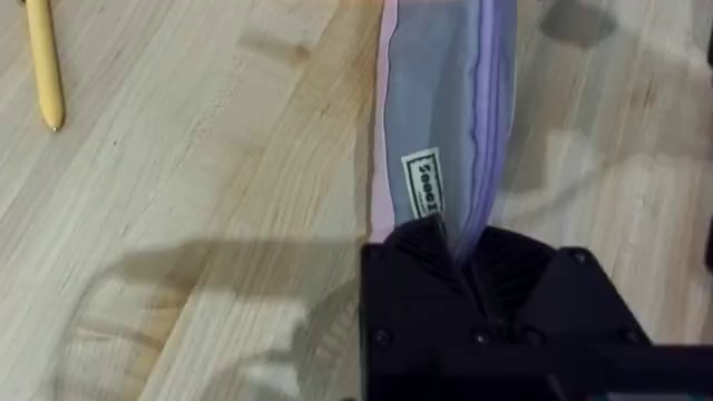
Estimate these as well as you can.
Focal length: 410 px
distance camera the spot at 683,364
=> ~97 mm
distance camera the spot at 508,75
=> ~185 mm
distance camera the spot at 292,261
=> ~239 mm
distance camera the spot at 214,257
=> ~231 mm
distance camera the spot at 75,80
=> ~241 mm
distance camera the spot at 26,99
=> ~233 mm
